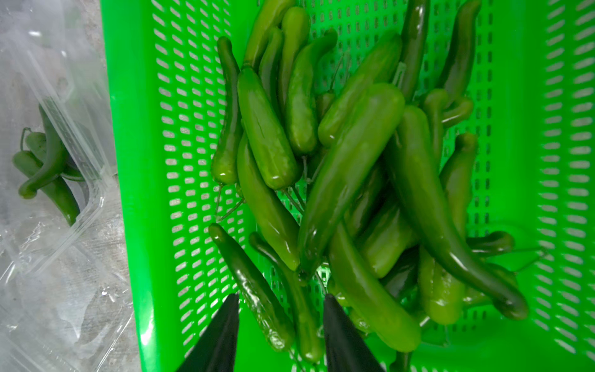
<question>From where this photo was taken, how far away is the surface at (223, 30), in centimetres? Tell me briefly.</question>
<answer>16.3 cm, roughly.</answer>
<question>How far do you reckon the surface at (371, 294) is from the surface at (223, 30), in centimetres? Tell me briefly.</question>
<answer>Straight line: 19.8 cm.</answer>
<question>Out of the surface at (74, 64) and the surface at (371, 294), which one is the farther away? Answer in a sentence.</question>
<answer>The surface at (74, 64) is the farther one.</answer>
